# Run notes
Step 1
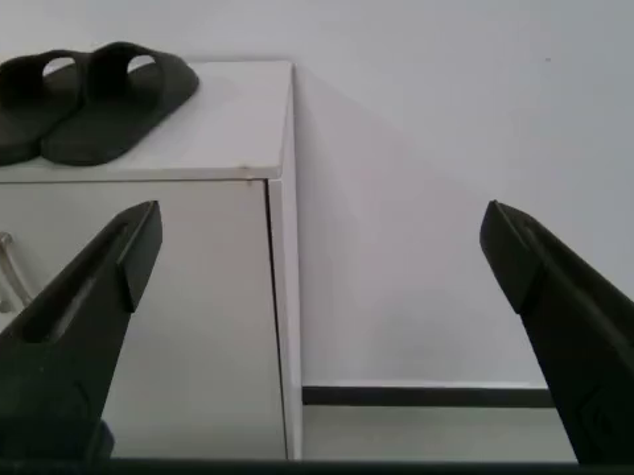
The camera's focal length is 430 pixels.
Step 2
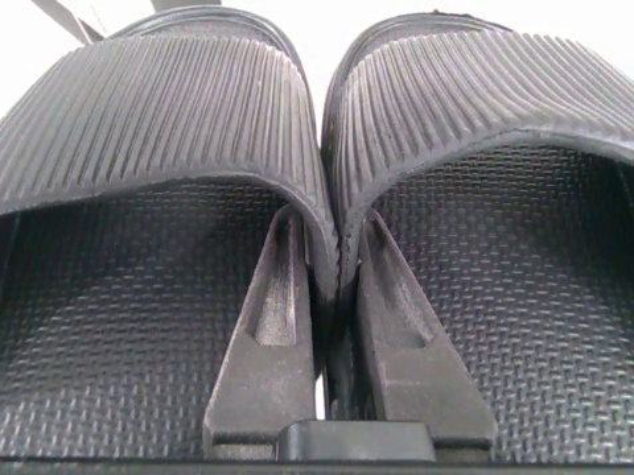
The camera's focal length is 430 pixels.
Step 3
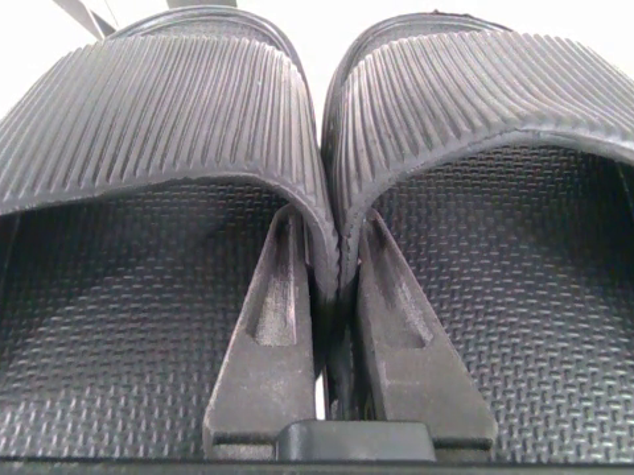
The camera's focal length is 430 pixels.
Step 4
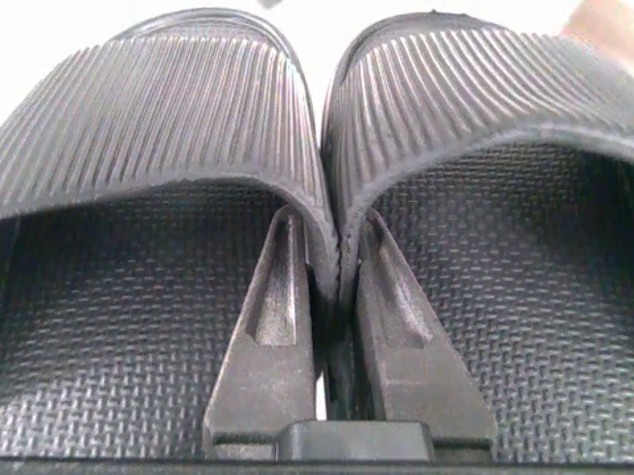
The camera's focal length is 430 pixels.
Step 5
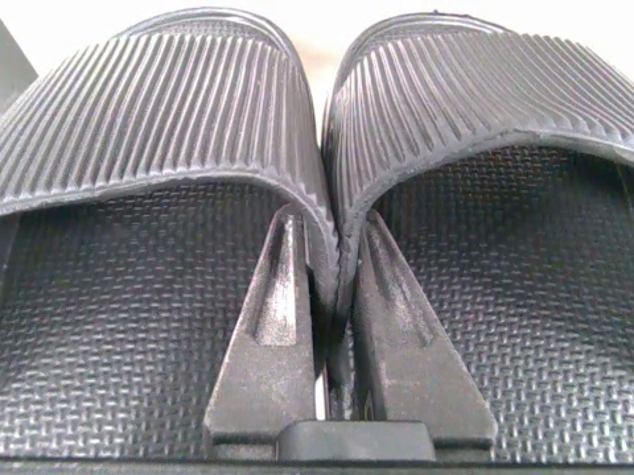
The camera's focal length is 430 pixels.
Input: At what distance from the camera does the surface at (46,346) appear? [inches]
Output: 4.0 in
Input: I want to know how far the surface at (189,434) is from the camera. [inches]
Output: 3.9 in
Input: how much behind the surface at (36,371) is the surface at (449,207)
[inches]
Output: 1.2 in
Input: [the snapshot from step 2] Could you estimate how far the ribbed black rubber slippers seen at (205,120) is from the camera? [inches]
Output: 3.8 in
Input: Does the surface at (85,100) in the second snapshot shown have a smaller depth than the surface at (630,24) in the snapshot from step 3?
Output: yes
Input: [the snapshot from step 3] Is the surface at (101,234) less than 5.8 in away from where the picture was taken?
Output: yes
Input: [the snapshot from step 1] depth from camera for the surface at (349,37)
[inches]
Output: 25.4 in
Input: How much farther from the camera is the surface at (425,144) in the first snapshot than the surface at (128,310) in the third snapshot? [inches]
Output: 26.2 in
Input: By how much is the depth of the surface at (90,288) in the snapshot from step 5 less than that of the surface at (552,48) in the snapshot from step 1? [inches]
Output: 22.6 in
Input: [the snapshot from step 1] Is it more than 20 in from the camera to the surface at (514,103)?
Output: yes
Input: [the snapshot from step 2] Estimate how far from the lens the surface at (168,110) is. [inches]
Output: 4.0 in
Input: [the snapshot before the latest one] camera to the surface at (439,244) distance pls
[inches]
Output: 4.8 in
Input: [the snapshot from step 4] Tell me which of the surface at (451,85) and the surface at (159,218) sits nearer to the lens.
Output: the surface at (451,85)
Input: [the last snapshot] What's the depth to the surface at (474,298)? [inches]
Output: 4.7 in
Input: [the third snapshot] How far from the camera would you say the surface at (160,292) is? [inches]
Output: 4.3 in
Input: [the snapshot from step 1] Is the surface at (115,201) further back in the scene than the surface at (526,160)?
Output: no
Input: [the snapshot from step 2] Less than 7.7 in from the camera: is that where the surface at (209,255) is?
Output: yes
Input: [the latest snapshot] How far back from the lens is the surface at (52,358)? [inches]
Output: 4.0 in
